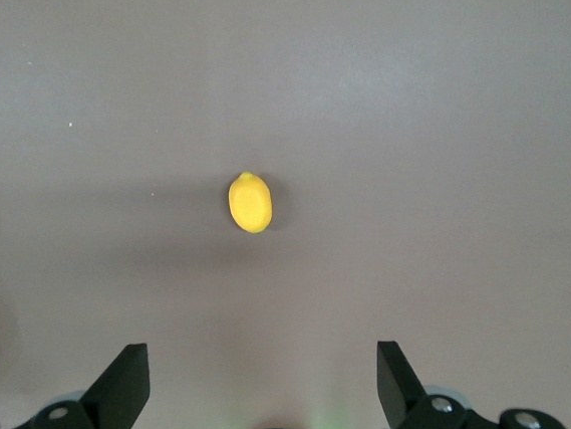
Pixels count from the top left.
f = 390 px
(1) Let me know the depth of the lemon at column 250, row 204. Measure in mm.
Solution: Maybe 552 millimeters.
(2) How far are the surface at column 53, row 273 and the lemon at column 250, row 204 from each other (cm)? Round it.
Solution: My estimate is 36 centimeters.
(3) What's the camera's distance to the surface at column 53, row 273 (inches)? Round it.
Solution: The depth is 25 inches.
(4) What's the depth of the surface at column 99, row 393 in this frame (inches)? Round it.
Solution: 5 inches from the camera.
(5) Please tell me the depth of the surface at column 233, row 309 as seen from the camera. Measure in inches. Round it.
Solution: 25 inches.
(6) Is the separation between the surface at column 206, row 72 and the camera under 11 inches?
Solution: no
